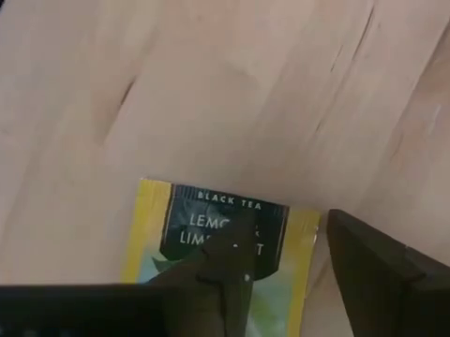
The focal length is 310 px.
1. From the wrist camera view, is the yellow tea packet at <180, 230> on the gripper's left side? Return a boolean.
true
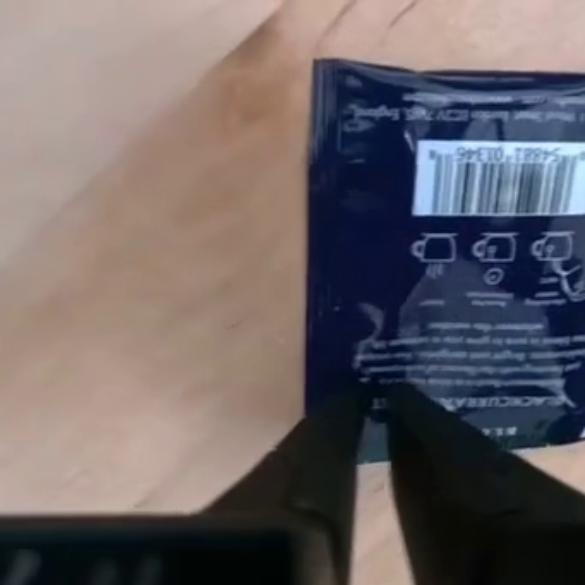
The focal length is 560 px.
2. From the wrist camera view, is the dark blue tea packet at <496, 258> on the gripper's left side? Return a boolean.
false
